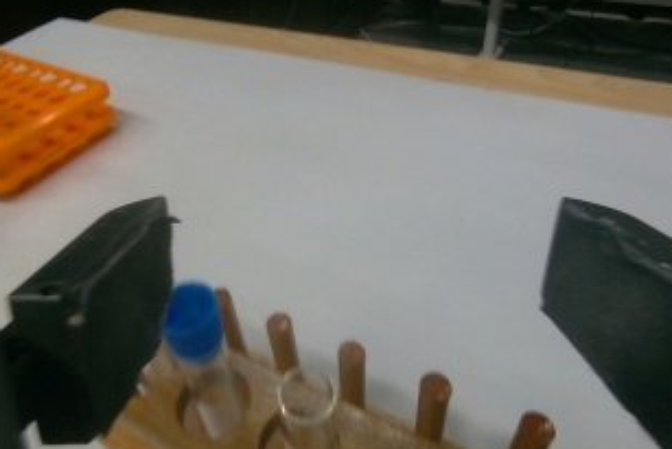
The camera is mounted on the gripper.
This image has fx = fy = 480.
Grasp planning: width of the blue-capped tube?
0.013 m
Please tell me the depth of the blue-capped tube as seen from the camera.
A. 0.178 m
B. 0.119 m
B
